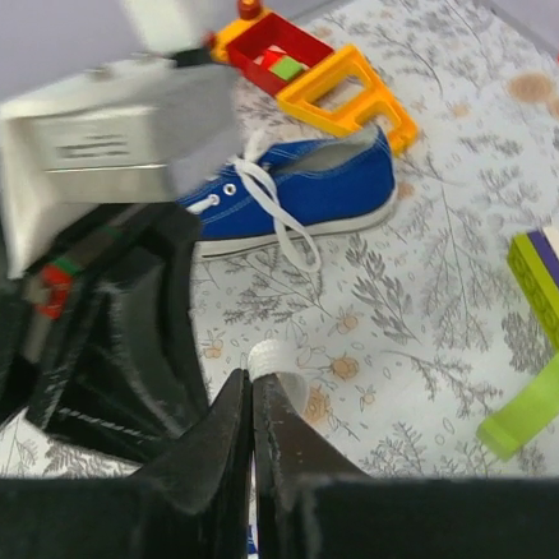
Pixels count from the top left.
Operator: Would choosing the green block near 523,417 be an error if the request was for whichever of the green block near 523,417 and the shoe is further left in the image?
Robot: yes
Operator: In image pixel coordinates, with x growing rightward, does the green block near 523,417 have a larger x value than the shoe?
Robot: yes
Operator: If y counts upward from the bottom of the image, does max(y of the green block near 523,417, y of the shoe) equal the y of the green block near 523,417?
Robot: no
